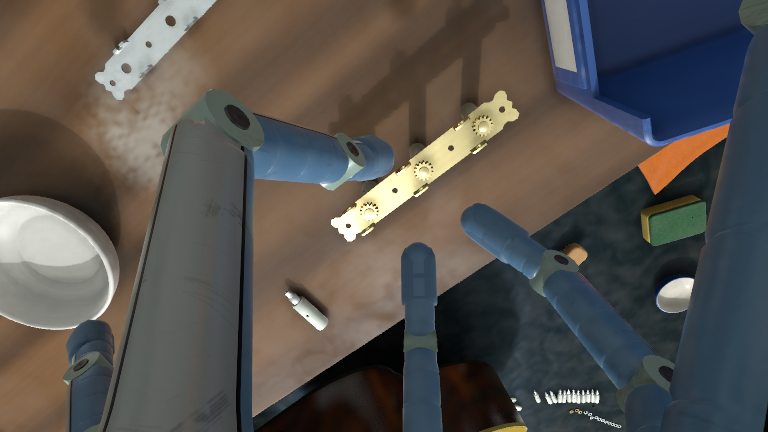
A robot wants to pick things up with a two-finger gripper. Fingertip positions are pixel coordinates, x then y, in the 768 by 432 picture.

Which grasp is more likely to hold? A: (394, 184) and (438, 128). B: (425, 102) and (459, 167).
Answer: B

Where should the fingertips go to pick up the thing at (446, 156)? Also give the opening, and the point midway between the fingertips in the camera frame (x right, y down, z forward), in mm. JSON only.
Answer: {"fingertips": [[393, 129], [436, 183]], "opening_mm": 39, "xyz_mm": [17, -32, 233]}

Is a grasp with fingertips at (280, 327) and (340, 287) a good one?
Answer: Yes

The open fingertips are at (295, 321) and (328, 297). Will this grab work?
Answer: Yes

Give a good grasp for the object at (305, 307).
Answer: [[290, 317], [323, 292]]

